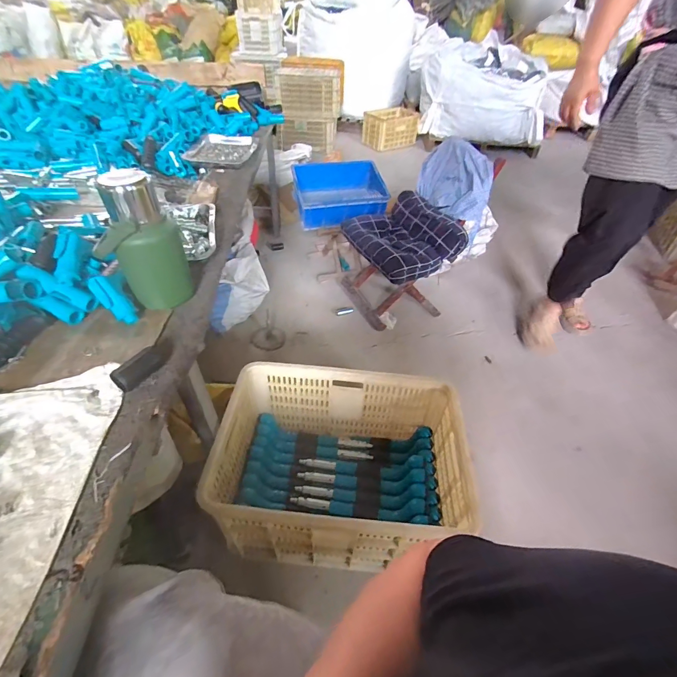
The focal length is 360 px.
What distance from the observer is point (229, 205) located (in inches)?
34.76

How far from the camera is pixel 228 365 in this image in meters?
1.248

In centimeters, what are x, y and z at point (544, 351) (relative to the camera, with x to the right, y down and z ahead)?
(83.2, 5.1, 143.5)

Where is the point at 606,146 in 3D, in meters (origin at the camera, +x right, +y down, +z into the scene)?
(0.766, -0.548, 1.016)

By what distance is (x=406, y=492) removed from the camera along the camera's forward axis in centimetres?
84.8

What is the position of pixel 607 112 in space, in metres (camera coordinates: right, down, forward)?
(0.761, -0.638, 1.008)

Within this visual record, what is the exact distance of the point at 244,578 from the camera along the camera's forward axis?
78.9 centimetres

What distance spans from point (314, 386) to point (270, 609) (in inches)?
21.09

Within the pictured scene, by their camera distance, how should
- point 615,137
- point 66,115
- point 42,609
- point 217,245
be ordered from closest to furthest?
point 42,609, point 217,245, point 615,137, point 66,115

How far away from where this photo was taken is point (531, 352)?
53.92 inches

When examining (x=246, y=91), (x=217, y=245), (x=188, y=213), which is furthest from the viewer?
(x=246, y=91)

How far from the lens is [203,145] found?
114.2 cm

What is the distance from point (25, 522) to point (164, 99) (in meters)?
1.363

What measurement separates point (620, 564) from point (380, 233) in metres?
1.320

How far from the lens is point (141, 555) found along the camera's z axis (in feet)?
2.456

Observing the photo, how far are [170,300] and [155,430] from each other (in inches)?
9.16

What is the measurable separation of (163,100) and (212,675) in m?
1.520

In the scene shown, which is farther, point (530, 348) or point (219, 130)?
point (530, 348)

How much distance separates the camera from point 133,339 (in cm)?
56.4

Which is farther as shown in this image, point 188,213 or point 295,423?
point 295,423

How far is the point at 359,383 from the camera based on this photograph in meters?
0.906

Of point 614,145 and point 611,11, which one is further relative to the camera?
point 614,145

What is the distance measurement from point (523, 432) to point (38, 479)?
1265mm
